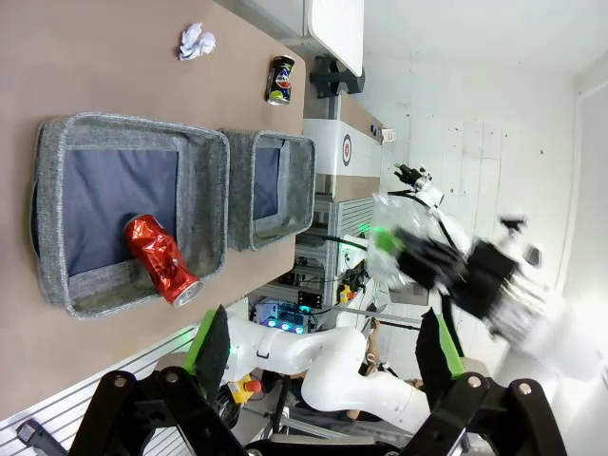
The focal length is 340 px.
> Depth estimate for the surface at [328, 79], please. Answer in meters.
It's about 2.956 meters away.
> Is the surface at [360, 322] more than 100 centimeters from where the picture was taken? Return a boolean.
true
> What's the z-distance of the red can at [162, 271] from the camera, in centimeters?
Roughly 40.6 centimeters.
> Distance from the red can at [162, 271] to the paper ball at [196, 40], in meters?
Approximately 0.358 meters.
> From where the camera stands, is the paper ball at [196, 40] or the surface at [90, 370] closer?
The surface at [90, 370] is the nearer one.
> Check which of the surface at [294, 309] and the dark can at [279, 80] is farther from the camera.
I think the surface at [294, 309].
